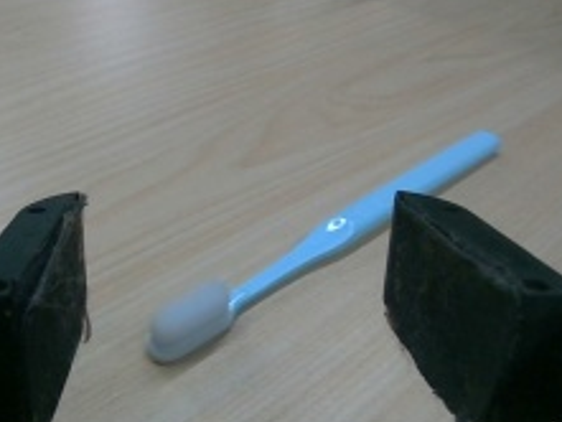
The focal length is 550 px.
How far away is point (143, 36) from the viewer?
32.9 centimetres

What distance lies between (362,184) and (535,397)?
160 millimetres

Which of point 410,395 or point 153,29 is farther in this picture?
point 153,29

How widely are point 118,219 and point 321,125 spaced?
0.112 metres

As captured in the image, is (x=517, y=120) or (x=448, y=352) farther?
(x=517, y=120)

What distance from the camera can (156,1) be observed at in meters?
0.380

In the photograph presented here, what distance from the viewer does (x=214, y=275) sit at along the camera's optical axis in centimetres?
18.5

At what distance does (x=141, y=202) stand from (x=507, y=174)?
0.154m

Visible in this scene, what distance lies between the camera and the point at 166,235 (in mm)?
196

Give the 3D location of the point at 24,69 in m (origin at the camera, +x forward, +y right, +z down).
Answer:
(0.283, -0.141, -0.078)

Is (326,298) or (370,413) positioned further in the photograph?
(326,298)

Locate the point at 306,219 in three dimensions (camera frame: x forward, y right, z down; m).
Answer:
(0.212, 0.009, 0.003)

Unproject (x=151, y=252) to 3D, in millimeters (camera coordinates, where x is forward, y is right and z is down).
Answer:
(189, -45, 15)

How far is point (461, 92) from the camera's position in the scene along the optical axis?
1.006 feet

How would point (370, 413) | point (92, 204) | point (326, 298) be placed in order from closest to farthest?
1. point (370, 413)
2. point (326, 298)
3. point (92, 204)

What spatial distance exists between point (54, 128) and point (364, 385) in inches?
6.86

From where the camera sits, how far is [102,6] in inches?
14.36

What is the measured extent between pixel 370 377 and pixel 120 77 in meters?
0.204

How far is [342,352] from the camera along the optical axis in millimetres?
167

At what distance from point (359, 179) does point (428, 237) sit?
0.480 ft

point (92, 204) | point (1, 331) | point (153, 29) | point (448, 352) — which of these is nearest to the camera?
point (1, 331)

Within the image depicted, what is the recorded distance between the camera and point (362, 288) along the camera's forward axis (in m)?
0.188

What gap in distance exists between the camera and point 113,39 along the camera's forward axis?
1.062ft
